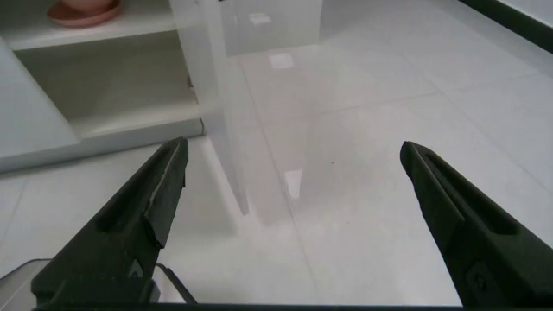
quick q: pixel (134, 125) under 600 millimetres from the cam? (yes/no)
Answer: No
farther from camera: pixel (506, 42) or pixel (51, 187)?
Answer: It would be pixel (506, 42).
Can you tell how far pixel (93, 16) is from the camera?
Answer: Somewhere near 671 millimetres.
Which object has the greater depth, pixel (473, 96) or pixel (205, 230)?
Answer: Pixel (473, 96), by depth.
Less than 600 millimetres from the camera: is that where pixel (238, 220) is? (yes/no)
Answer: No
What is the true 3D distance from pixel (238, 220) to pixel (506, 42)?
Answer: Around 1522 millimetres.
